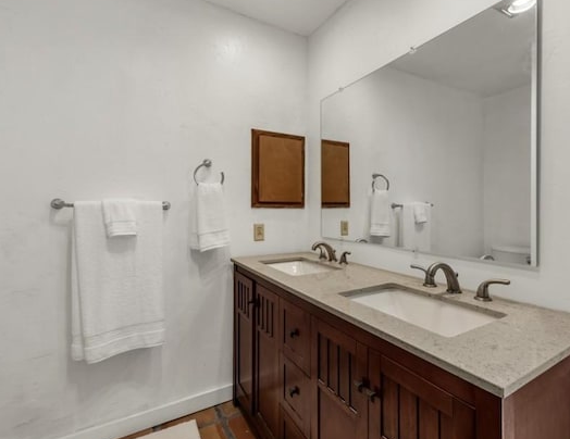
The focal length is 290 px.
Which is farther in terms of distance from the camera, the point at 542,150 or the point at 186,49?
the point at 186,49

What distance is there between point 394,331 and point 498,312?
1.41ft

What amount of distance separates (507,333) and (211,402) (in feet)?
5.36

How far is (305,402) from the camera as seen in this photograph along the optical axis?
1.09m

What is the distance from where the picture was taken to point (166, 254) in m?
1.62

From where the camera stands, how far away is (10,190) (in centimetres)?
125

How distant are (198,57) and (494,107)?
150 centimetres

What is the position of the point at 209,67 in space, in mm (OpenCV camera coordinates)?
(-458, -898, 1768)

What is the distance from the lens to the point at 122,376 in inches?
58.3

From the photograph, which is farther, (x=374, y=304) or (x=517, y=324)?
(x=374, y=304)

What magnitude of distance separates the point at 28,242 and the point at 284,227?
1.41 m

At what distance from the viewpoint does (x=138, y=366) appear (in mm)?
1527

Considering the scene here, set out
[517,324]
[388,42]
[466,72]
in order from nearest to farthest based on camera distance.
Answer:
1. [517,324]
2. [466,72]
3. [388,42]

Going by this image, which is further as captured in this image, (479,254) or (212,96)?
(212,96)

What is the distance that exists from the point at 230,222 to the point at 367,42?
126cm

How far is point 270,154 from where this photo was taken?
1.96 m

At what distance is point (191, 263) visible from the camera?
170 cm

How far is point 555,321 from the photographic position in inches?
34.6

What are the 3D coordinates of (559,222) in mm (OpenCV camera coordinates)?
(851, 12, 976)

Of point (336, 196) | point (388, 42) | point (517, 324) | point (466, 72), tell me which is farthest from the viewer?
point (336, 196)

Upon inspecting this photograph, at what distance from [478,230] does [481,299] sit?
0.27 m

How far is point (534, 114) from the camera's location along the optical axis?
103 cm

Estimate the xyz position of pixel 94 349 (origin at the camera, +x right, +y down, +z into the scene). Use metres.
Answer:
(-0.91, 0.62, 1.30)
